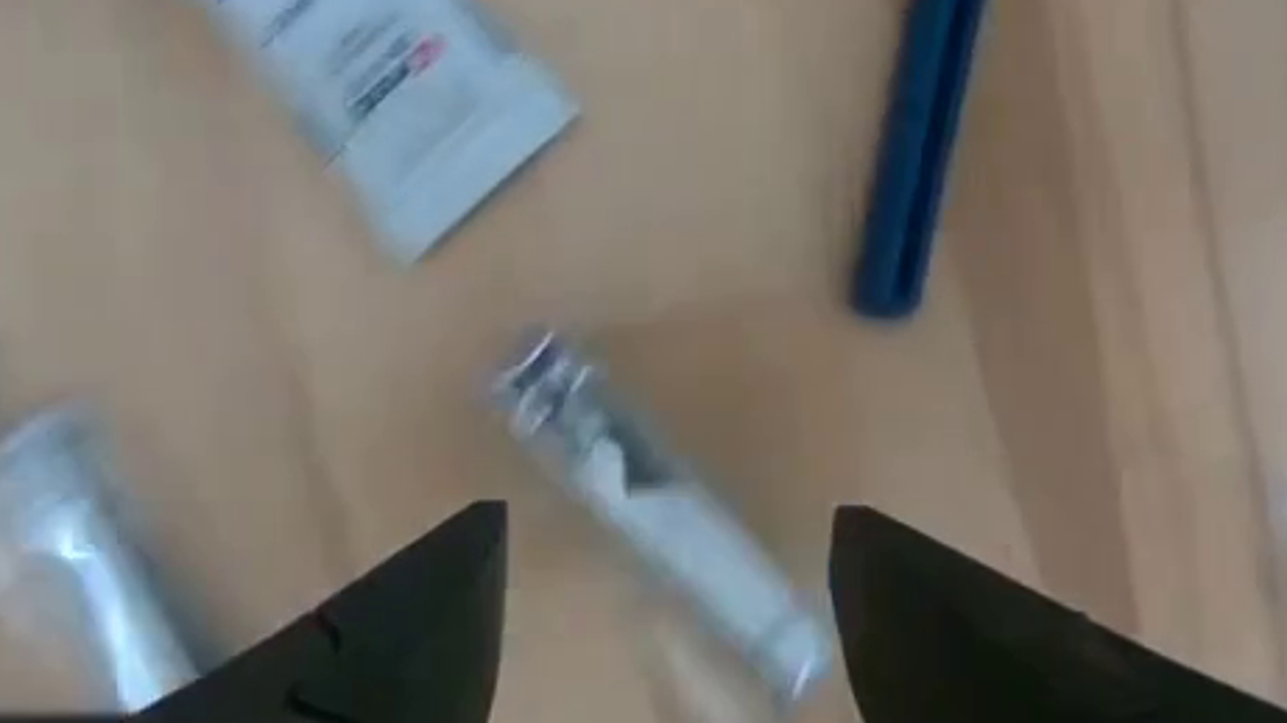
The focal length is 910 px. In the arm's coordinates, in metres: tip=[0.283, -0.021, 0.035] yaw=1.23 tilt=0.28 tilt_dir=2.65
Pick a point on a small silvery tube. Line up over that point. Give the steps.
Small silvery tube: pixel (651, 515)
Going straight down, the gripper lands at: (652, 468)
Offset right in the image ≈ 0.000 m
Offset up in the image ≈ -0.008 m
Image right, in the arm's axes = (cos(yaw), sin(yaw)) = (cos(1.23), sin(1.23)) = (0.334, 0.942)
Image up, in the arm's axes = (-sin(yaw), cos(yaw)) = (-0.942, 0.334)
Move = offset right · image right + offset up · image up = 0.000 · (0.334, 0.942) + (-0.008) · (-0.942, 0.334) = (0.008, -0.003) m
Target = tip + move = (0.283, -0.021) + (0.008, -0.003) = (0.291, -0.024) m
Distance to move = √(0.008² + (-0.003)²) = 0.009 m
Lined up already (within 0.02 m)? 0.009 < 0.02, so yes
